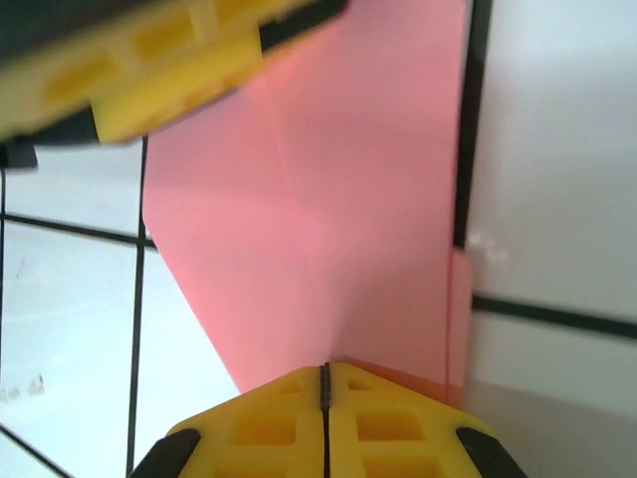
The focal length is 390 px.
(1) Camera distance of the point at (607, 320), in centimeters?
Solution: Roughly 6.8 centimeters
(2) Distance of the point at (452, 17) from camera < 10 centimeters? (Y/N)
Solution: Y
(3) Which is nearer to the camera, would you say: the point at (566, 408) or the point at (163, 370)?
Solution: The point at (566, 408)
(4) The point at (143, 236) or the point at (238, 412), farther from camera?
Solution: The point at (143, 236)
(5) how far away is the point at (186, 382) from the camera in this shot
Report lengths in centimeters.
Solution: Roughly 12.2 centimeters
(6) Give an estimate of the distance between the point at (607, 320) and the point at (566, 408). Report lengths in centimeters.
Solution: Roughly 1.8 centimeters
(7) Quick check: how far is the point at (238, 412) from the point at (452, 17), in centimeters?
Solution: Roughly 8.6 centimeters
